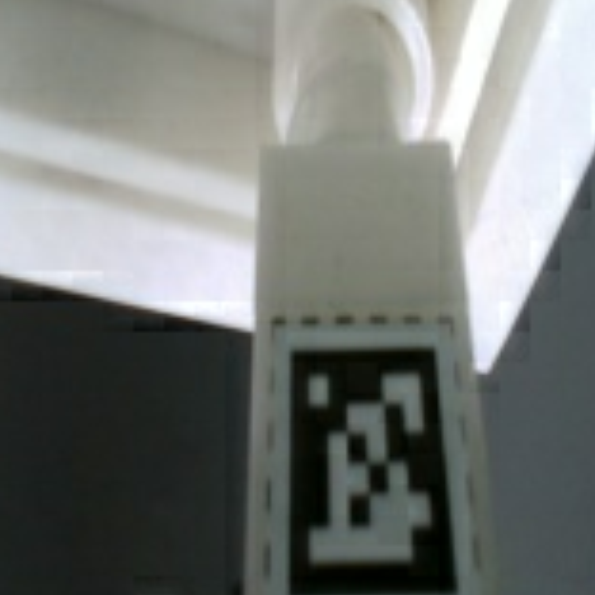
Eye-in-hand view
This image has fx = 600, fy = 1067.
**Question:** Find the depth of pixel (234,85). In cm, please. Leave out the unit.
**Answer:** 14.6

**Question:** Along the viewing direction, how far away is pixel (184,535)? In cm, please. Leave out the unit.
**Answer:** 27.2

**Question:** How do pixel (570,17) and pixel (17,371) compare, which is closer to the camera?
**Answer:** pixel (570,17)

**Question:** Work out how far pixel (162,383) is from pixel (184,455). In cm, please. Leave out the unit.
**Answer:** 2.8

